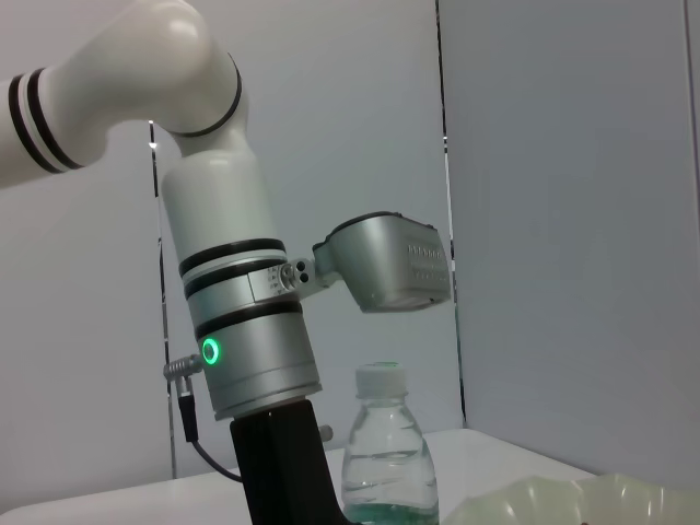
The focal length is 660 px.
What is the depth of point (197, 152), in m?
0.379
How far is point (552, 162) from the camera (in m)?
0.773
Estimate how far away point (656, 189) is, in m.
0.643
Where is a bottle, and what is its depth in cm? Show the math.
Position in the image: (389, 459)
Edge pixels: (347, 444), (427, 444)
Size in the image = 427 - 347 = 80 px
Physical size: about 5.1 cm
Distance = focal length * physical size / size in the image = 660 * 5.1 / 80 = 42.1 cm
